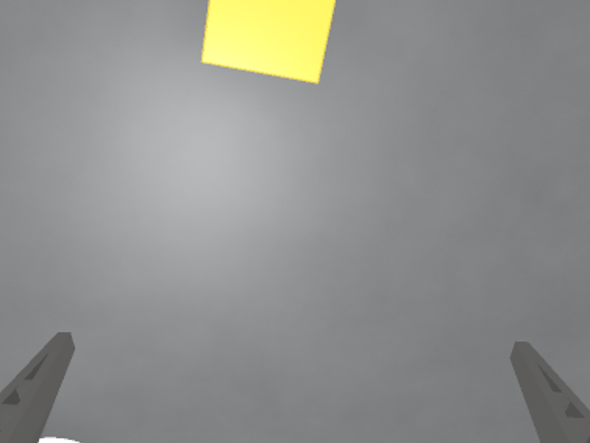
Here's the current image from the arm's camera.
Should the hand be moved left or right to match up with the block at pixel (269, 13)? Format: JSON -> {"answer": "left"}
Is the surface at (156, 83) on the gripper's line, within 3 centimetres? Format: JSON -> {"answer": false}
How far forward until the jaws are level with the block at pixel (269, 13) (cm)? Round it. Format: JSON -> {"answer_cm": 15}
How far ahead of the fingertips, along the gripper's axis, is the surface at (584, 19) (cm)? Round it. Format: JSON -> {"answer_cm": 20}
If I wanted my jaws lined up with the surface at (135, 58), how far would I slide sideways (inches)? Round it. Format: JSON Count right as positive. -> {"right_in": -3}
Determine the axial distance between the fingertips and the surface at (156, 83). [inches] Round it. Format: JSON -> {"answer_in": 7}
